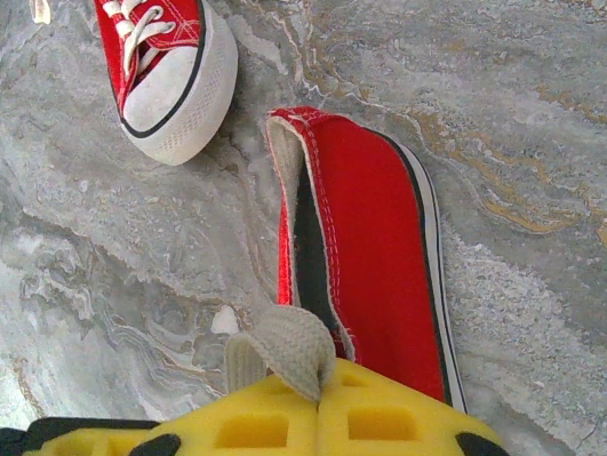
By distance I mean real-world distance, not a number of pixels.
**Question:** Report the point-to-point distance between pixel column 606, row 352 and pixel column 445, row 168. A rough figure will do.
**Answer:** 4 in

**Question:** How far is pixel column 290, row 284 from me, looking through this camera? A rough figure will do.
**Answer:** 7 in

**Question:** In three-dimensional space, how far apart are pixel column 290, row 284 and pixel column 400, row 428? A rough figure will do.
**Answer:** 4 in

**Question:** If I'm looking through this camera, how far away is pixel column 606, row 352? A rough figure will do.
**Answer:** 6 in

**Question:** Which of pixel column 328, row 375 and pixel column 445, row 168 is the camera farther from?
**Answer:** pixel column 445, row 168

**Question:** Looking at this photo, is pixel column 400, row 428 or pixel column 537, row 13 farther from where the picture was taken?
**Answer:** pixel column 537, row 13

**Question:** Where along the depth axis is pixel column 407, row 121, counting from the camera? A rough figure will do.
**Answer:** 9 in

